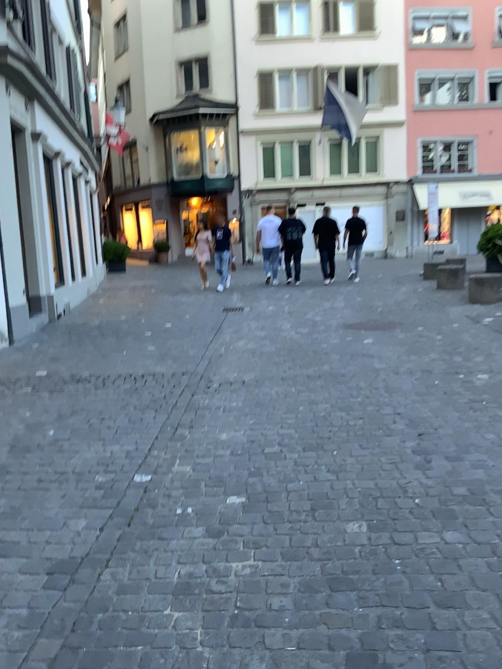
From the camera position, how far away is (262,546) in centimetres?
234

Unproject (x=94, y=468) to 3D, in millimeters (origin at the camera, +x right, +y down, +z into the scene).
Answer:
(-852, 729, 3249)

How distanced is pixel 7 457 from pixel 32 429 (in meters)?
0.48

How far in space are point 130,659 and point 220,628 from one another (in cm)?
28

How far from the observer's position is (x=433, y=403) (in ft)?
13.2

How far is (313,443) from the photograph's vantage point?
3443mm

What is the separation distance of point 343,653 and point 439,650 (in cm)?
27

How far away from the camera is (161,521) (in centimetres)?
262

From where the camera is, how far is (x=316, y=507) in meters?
2.64

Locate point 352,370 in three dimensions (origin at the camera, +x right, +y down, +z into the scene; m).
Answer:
(0.84, 0.30, 4.98)

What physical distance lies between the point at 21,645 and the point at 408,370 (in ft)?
12.1

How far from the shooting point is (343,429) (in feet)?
12.0

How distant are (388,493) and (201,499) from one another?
868 mm

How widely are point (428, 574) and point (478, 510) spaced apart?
562 millimetres

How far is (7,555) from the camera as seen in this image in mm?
2404

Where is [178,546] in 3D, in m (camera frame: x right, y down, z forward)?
(-0.29, 0.85, 2.39)

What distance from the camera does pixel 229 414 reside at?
4.08 meters

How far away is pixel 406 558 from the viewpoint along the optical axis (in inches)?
86.4
